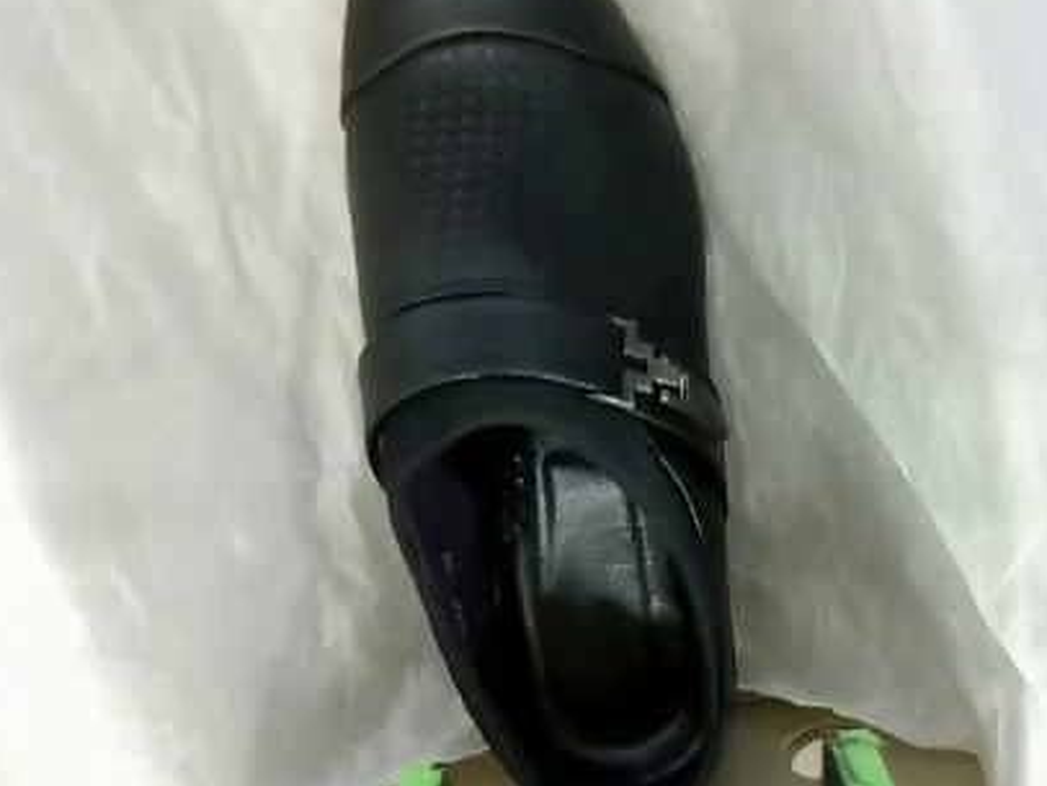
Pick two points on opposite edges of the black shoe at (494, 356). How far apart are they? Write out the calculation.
True span ~ 8.4 cm
Endpoints: (362, 371), (706, 334)
Span in the image = sqrt((706 - 362)**2 + (371 - 334)**2) = 346 px
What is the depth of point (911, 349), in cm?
16.5
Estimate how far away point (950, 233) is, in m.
0.154
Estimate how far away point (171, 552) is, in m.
0.217
